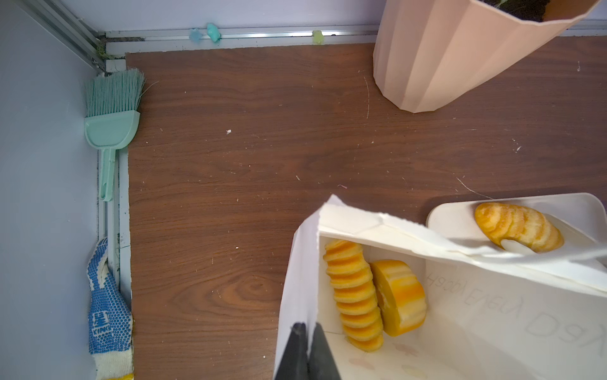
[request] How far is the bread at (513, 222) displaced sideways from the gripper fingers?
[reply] 299 mm to the right
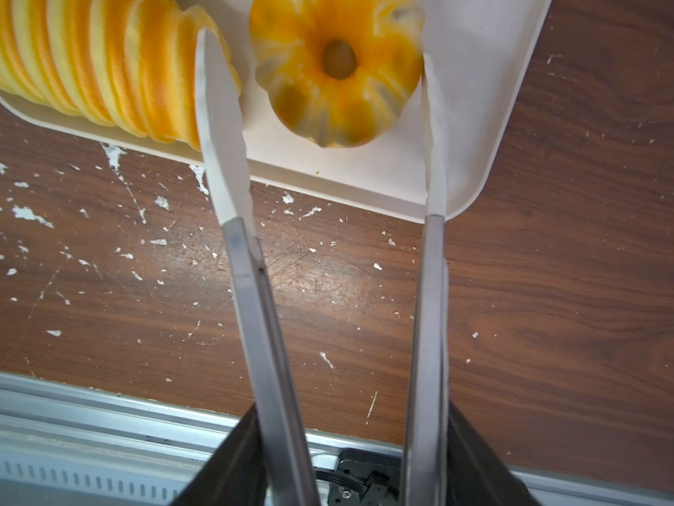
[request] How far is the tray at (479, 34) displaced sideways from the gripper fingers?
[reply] 86 mm to the right
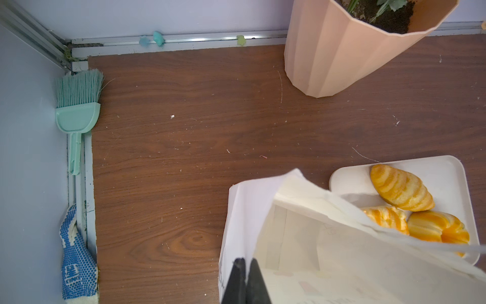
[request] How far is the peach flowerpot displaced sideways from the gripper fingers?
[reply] 129 mm to the right
